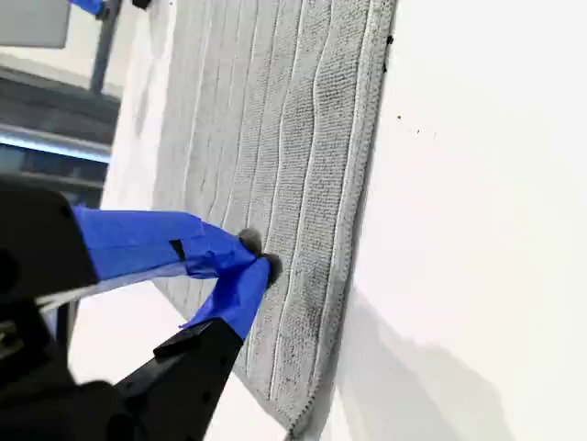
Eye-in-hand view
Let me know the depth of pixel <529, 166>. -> Approx. 3.7 inches.
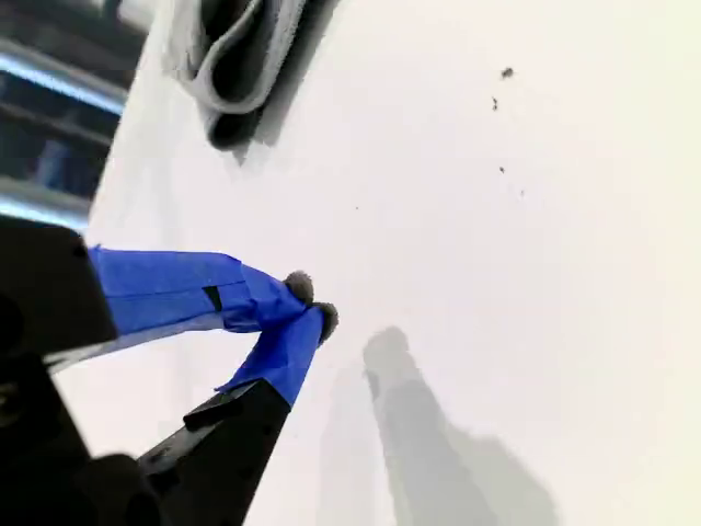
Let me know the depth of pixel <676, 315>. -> Approx. 3.7 inches.
